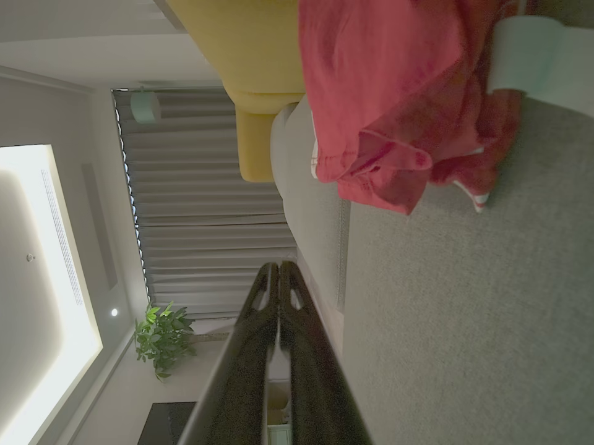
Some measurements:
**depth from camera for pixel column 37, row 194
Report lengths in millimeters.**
2475 mm

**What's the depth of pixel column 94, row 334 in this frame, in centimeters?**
297.4 cm

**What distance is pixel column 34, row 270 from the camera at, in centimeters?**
236.9 cm

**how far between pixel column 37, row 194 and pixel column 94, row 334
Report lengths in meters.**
1.514 m

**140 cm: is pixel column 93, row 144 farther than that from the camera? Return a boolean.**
true

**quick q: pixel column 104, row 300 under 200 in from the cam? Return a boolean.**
true

